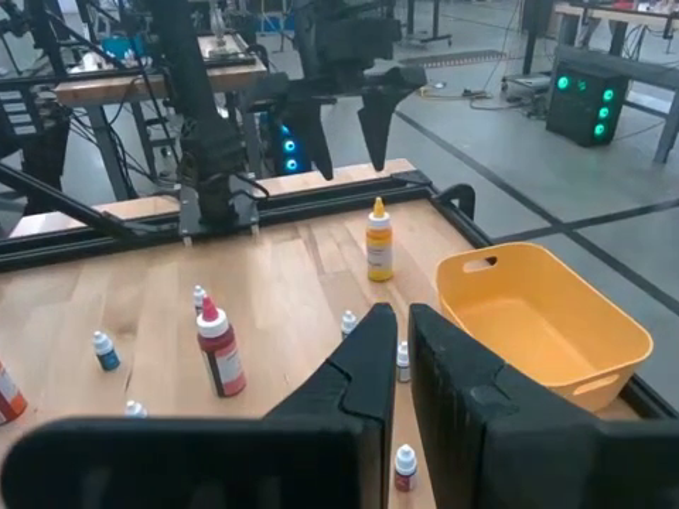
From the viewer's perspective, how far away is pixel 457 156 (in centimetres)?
335.6

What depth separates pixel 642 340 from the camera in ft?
1.329

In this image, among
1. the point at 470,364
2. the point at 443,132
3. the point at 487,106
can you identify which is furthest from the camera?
the point at 487,106

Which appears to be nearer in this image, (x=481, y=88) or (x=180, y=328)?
(x=180, y=328)

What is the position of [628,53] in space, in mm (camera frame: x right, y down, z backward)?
(2429, -1692, -3738)

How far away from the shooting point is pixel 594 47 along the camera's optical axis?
3.849 metres

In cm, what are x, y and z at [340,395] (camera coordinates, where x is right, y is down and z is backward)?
(0.0, 2.0, -6.4)

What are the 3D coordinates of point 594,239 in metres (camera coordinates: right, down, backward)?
(1.273, -0.074, -2.236)

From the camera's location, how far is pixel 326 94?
0.427 metres

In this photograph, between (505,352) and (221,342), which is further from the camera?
(505,352)

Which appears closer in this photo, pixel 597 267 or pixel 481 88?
pixel 597 267

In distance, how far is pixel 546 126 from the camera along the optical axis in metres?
3.751

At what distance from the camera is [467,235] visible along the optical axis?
0.711 meters

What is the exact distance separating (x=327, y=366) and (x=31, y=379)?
1.877 ft

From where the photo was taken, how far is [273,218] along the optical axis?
788 millimetres

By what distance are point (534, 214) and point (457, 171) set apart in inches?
28.86

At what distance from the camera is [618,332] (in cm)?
42.8

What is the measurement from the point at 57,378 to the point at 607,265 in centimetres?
215.9

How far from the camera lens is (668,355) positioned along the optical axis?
5.069ft

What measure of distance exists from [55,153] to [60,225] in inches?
62.20

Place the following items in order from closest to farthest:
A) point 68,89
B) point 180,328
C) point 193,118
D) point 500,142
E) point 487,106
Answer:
1. point 180,328
2. point 193,118
3. point 68,89
4. point 500,142
5. point 487,106

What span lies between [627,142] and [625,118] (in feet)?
1.668

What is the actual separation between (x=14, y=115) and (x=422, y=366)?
234.8 centimetres
